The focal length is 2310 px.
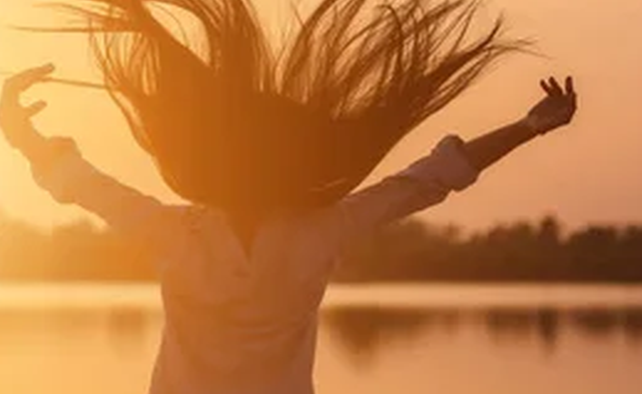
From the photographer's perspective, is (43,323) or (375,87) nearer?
(375,87)

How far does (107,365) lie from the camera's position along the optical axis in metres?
24.3

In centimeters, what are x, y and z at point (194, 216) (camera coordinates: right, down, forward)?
(-29, 5, 536)

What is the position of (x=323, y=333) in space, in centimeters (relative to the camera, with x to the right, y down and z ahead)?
(4, 193, 3280)

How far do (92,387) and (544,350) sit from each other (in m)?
9.30

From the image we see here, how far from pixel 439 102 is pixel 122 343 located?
79.7 ft

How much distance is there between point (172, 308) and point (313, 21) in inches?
32.6

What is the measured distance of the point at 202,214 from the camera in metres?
5.38

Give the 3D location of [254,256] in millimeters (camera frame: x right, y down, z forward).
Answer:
(-154, 137, 5330)

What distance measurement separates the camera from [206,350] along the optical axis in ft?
17.6

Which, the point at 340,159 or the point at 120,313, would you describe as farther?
the point at 120,313

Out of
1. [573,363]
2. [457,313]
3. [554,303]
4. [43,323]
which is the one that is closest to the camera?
[573,363]

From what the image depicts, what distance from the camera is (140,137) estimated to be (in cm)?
562

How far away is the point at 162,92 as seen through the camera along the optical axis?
5530 mm

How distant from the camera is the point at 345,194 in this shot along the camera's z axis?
5.52m

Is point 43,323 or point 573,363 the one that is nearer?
point 573,363

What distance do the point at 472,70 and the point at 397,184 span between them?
0.49 meters

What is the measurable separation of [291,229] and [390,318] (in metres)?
36.4

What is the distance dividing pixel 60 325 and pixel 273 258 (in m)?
31.7

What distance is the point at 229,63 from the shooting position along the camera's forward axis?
5.54 m

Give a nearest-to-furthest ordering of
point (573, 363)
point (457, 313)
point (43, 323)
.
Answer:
1. point (573, 363)
2. point (43, 323)
3. point (457, 313)

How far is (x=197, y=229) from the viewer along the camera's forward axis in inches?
210

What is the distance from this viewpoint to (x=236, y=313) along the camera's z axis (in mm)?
5329
